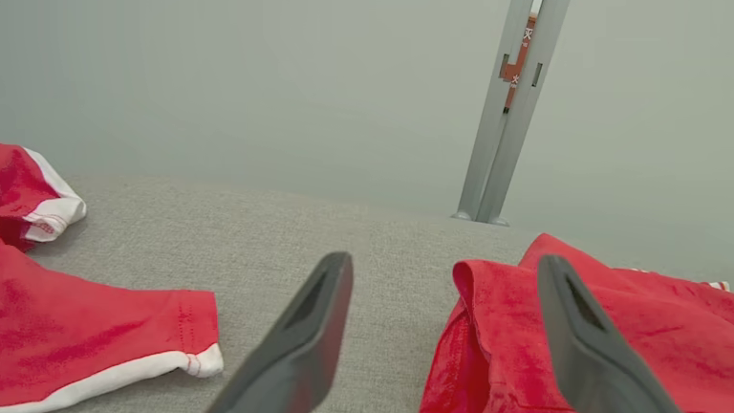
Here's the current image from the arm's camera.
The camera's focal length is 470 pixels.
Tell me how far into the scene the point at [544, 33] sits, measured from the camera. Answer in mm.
667 millimetres.
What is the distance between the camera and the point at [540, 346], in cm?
The depth is 24.6 centimetres.
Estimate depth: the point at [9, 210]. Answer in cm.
31.8 centimetres from the camera.
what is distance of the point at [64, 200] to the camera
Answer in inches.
Close to 13.8 inches.
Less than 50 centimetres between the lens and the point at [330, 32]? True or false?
false
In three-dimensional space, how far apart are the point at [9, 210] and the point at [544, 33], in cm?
About 64.4 centimetres apart.
